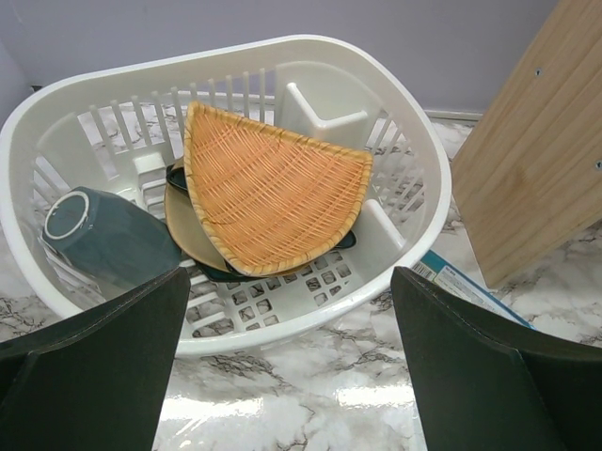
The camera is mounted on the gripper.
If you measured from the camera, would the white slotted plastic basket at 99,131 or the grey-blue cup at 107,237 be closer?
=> The grey-blue cup
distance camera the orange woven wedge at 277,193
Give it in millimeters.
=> 439 millimeters
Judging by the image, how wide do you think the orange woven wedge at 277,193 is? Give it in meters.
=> 0.183 meters
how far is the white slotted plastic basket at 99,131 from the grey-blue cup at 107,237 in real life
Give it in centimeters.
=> 15.9 centimeters
